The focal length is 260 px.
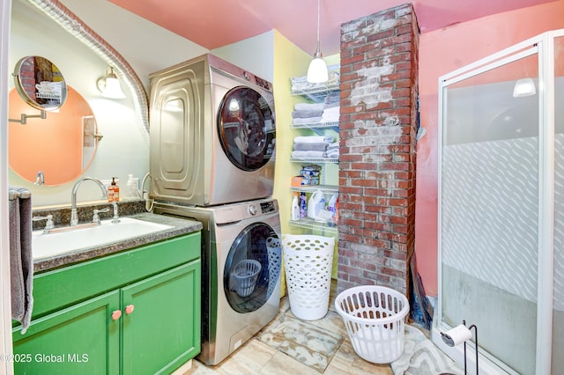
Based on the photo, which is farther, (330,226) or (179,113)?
(330,226)

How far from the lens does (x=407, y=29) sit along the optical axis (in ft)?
6.24

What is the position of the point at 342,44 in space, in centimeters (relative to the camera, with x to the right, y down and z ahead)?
(51, -120, 221)

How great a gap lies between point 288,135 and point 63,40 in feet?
5.65

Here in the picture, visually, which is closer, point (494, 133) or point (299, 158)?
point (494, 133)

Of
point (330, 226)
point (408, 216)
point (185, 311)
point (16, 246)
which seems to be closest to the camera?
point (16, 246)

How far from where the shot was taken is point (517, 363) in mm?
1410

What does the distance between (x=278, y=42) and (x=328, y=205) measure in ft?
5.05

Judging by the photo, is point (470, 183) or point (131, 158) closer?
point (470, 183)

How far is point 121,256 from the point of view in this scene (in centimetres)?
122

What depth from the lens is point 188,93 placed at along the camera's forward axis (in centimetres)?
174

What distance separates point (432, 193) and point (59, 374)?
263cm

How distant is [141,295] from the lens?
131 centimetres

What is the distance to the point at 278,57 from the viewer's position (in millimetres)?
2328

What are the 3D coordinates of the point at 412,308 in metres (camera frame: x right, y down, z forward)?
(1.07, 0.99, 2.15)

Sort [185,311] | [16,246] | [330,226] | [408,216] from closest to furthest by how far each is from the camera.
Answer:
[16,246] < [185,311] < [408,216] < [330,226]

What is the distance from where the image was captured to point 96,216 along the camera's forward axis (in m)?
1.61

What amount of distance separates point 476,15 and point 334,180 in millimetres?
1737

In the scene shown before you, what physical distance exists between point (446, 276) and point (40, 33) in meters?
3.03

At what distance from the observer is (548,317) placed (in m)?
1.26

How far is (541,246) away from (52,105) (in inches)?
108

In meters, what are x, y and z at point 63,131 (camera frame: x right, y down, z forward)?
(-1.36, -0.35, 1.64)

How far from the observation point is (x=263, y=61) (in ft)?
7.63
